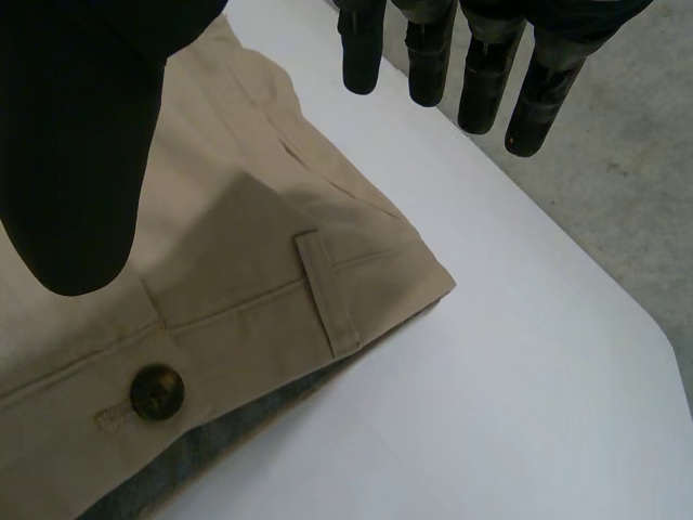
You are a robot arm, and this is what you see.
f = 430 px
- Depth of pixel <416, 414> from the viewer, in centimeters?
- 23.5 centimeters from the camera.
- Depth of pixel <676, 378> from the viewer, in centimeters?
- 52.0 centimeters from the camera.
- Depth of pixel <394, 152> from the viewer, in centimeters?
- 47.0 centimeters from the camera.
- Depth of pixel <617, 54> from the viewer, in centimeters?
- 54.0 centimeters from the camera.
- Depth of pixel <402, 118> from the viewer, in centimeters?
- 55.8 centimeters from the camera.
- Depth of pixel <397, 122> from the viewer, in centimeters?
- 53.5 centimeters from the camera.
